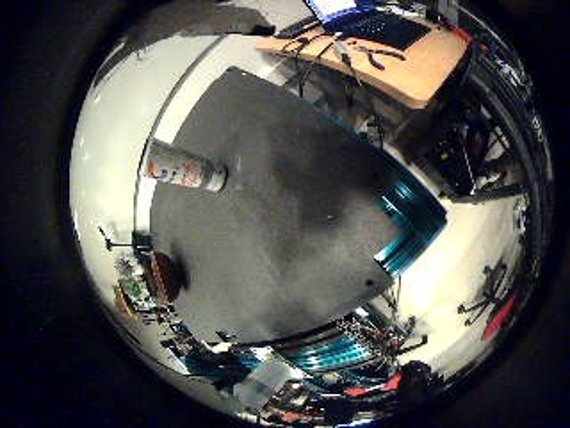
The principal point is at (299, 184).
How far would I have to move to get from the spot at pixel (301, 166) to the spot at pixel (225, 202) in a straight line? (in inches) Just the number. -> 6.6
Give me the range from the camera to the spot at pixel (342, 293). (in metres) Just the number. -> 0.141
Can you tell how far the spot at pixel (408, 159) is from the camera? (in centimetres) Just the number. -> 80.9
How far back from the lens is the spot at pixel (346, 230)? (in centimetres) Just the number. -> 15.7
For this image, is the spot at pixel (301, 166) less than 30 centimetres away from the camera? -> Yes.
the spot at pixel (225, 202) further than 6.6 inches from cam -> Yes.
